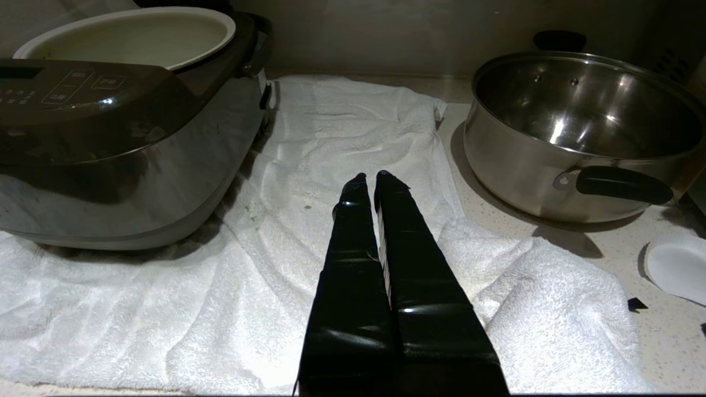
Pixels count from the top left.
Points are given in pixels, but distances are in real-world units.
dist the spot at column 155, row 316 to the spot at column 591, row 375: 36.8cm
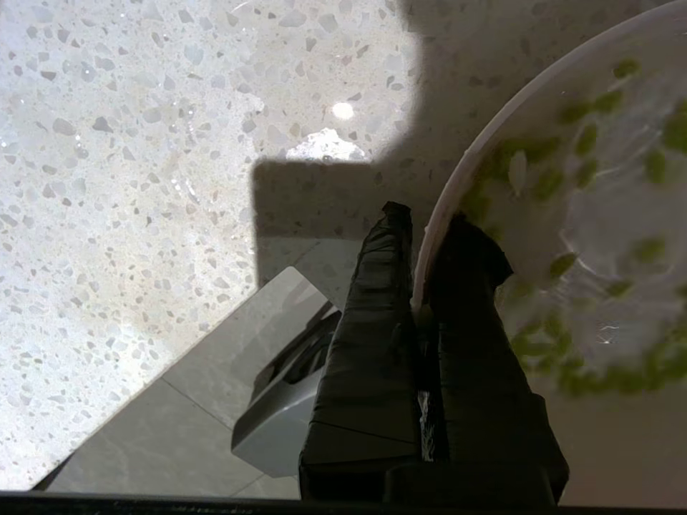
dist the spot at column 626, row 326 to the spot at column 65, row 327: 18.6cm
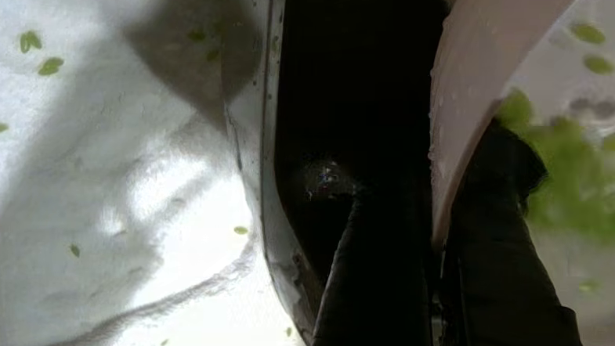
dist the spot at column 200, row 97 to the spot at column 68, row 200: 9.0cm
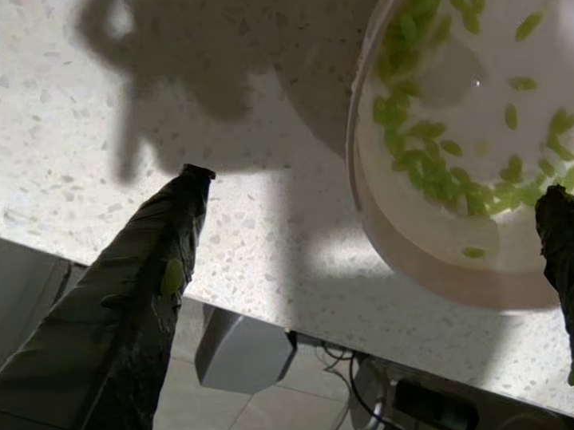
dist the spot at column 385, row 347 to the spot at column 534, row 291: 8.3cm
